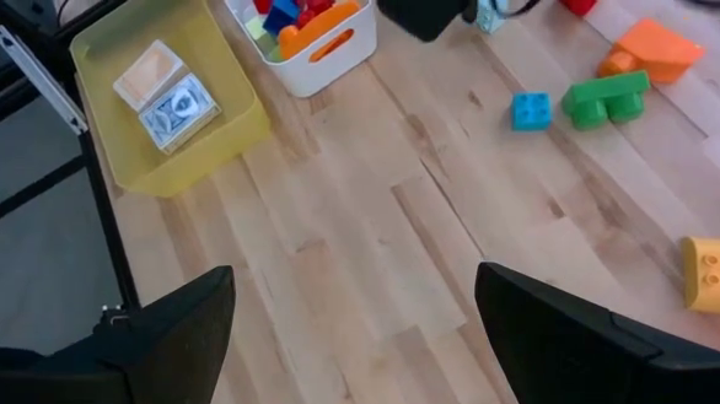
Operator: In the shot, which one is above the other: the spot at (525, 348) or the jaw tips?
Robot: the jaw tips
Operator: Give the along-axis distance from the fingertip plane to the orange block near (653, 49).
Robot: 30.5 cm
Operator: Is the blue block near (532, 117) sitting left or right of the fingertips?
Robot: right
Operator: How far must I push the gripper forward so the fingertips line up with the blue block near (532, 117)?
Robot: 30.6 cm
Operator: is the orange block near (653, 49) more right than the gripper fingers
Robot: yep
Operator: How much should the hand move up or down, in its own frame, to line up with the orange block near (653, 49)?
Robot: 7.3 cm up
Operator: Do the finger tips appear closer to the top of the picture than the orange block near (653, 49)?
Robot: nope
